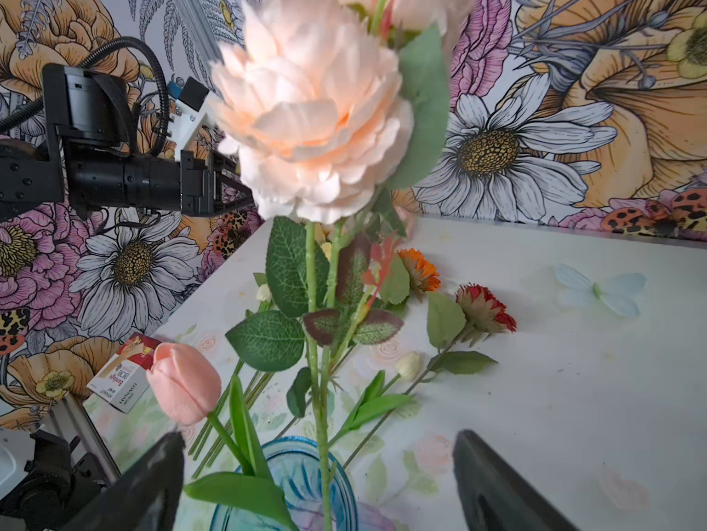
Question: For an arm entering from the left edge of the camera's view, which of the vase at 291,453 or the salmon-pink tulip at 184,376 is first in line?
Answer: The salmon-pink tulip.

Question: Using column numbers that increase to the right, is the column of the salmon-pink tulip at 184,376 the smaller number compared with the vase at 291,453?
Answer: Yes.

